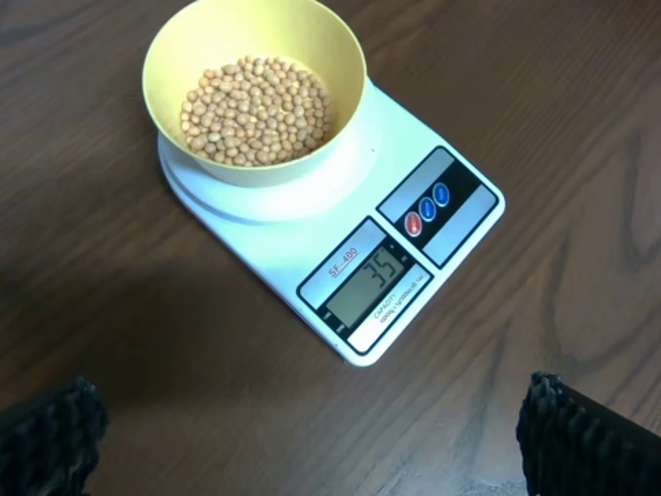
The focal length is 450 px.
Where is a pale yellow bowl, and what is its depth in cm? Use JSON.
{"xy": [222, 29], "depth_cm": 27.1}
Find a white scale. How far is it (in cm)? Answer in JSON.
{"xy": [354, 236], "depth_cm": 27.4}
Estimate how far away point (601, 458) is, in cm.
7.4
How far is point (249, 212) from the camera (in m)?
0.263
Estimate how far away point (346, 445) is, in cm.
24.9
